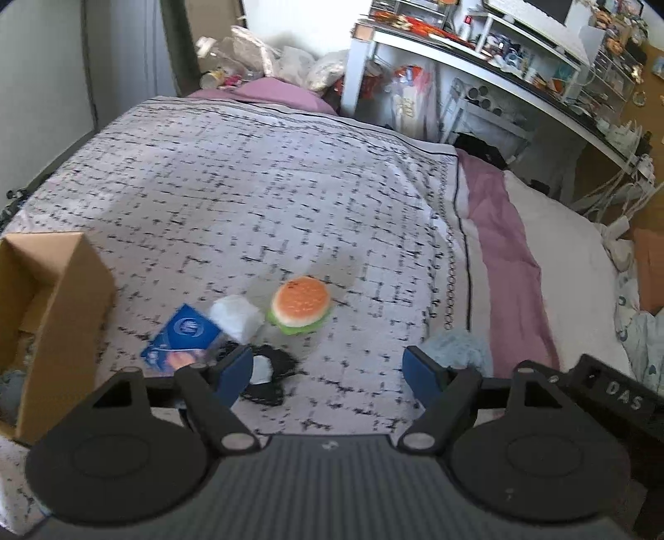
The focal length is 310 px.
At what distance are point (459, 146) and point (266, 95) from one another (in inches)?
27.64

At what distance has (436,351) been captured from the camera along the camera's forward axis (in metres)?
0.26

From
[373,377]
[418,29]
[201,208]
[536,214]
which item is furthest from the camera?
[418,29]

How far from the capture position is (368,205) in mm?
439

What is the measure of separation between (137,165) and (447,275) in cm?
52.8

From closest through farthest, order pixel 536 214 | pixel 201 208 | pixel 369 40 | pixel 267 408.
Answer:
pixel 267 408 → pixel 201 208 → pixel 369 40 → pixel 536 214

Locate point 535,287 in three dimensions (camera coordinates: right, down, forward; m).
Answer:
(0.290, 0.013, 0.365)

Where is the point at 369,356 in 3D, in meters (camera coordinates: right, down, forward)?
(0.040, 0.079, 0.303)

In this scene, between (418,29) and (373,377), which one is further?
(418,29)

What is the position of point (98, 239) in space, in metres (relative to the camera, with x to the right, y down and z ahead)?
(-0.310, -0.051, 0.331)

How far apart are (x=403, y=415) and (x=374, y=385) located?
0.04 metres

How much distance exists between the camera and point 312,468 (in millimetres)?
52

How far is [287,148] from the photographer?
0.50 m

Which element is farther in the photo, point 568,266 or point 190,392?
point 568,266

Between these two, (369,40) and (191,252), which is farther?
(369,40)

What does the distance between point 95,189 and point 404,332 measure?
0.51 metres

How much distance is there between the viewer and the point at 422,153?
0.58 meters

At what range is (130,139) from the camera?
47.2 centimetres

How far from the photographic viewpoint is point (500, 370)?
12.03 inches

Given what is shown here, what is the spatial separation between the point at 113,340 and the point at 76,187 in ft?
1.09

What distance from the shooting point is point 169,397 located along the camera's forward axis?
8.2 cm

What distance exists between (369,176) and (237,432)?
0.47 meters

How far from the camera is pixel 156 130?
0.50 meters
